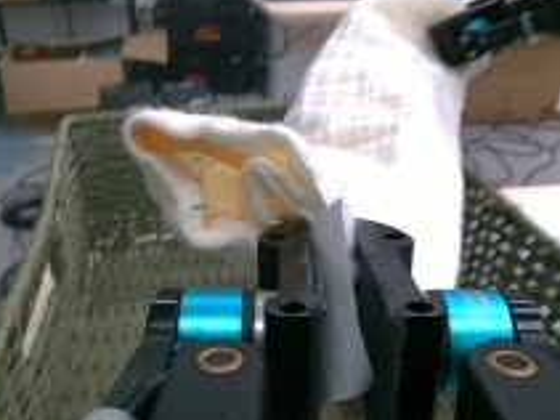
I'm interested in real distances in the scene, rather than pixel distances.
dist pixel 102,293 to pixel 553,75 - 2.6 m
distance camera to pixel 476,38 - 0.3 m
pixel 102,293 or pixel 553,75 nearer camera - pixel 102,293
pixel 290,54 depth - 2.0 m
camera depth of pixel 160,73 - 2.7 m
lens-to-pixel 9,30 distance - 2.9 m
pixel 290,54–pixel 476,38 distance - 1.7 m
